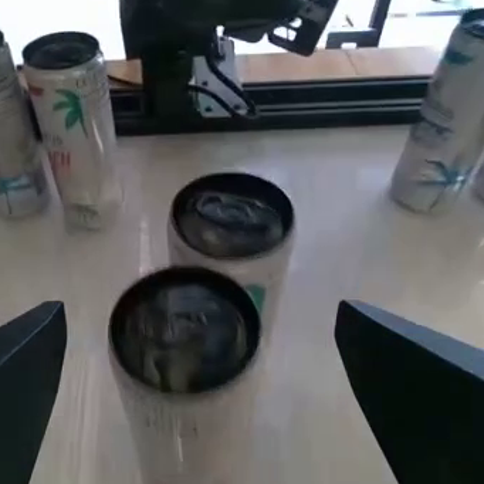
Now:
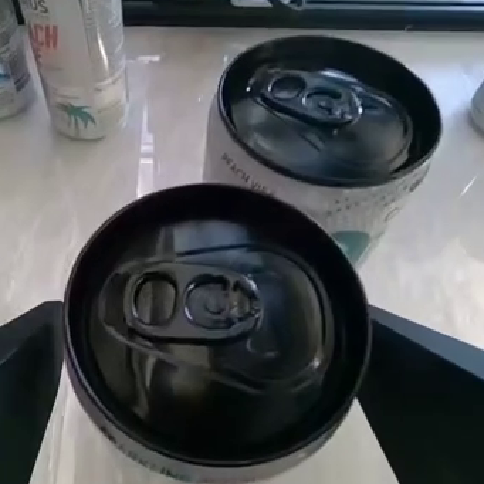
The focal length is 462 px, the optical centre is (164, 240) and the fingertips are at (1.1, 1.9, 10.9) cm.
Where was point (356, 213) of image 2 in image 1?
[254, 274]
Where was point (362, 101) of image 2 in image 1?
[252, 210]
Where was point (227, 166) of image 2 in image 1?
[179, 253]
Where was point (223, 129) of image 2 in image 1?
[174, 231]
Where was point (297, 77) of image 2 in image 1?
[217, 197]
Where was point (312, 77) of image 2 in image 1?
[226, 197]
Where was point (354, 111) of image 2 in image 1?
[247, 216]
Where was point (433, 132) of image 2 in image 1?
[289, 225]
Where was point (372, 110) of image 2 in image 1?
[258, 216]
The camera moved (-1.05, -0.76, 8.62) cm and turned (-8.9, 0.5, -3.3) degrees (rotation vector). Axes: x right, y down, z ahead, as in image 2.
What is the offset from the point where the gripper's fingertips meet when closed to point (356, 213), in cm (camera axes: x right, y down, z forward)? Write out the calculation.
Same point in image 1: (254, 274)
Lens distortion: small
Without the rotation = (254, 274) rotated by (8.9, -0.5, 3.3) degrees = (250, 207)
Shift in x = 250 - 356 = -106 px
Pixels from centre = 250 - 164 = 86 px
Depth = (focal length × move right - pixels from centre × move ahead) / shift = (462 × (-1.05) - 86 × 8.62) / (-106) = (-485.1 - 741.32) / (-106) = -1226.42 / (-106) = 11.6 cm
Right of the camera = (x - centre x) × depth / focal length = (356 - 164) × 11.6 / 462 = 4.8 cm
Down from the camera = (y - centre y) × depth / focal length = (213 - 240) × 11.6 / 462 = -0.7 cm
From the fingertips = (right, down, depth) - fingertips = (4.8, -0.7, 11.6) - (1.1, 1.9, 10.9) = (3.7, -2.6, 0.7) cm
Is that point where the fingertips would close? no
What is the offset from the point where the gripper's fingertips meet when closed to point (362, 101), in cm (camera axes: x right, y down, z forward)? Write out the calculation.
Same point in image 1: (252, 210)
Lens distortion: small
Without the rotation = (252, 210) rotated by (8.9, -0.5, 3.3) degrees = (253, 142)
Shift in x = 253 - 362 = -109 px
Pixels from centre = 253 - 164 = 89 px
Depth = (focal length × move right - pixels from centre × move ahead) / shift = (462 × (-1.05) - 89 × 8.62) / (-109) = (-485.1 - 767.18) / (-109) = -1252.28 / (-109) = 11.5 cm
Right of the camera = (x - centre x) × depth / focal length = (362 - 164) × 11.5 / 462 = 4.9 cm
Down from the camera = (y - centre y) × depth / focal length = (101 - 240) × 11.5 / 462 = -3.5 cm
From the fingertips = (right, down, depth) - fingertips = (4.9, -3.5, 11.5) - (1.1, 1.9, 10.9) = (3.8, -5.4, 0.6) cm
Is that point where the fingertips would close? no
